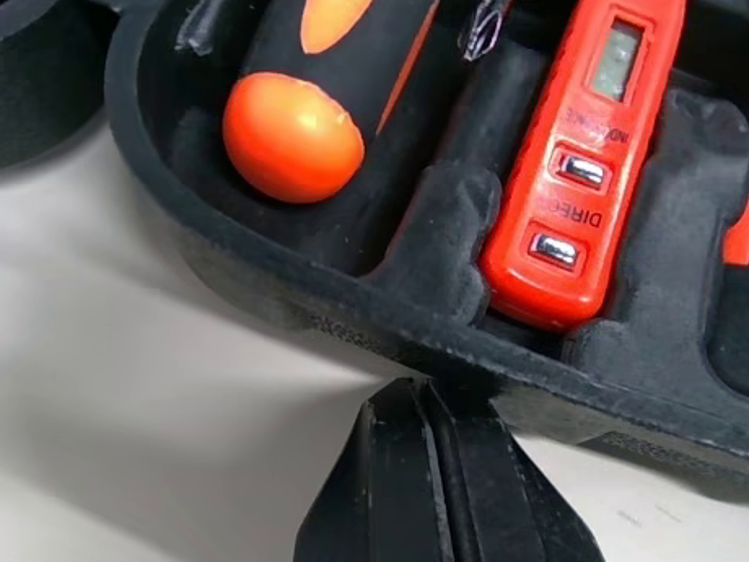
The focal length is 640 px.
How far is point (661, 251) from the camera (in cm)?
9.7
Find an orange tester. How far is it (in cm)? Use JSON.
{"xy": [551, 251], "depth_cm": 9.3}
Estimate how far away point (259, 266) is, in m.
0.077
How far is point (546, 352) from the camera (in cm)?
9.8
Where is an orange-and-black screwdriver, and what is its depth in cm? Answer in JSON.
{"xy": [337, 44], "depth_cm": 9.4}
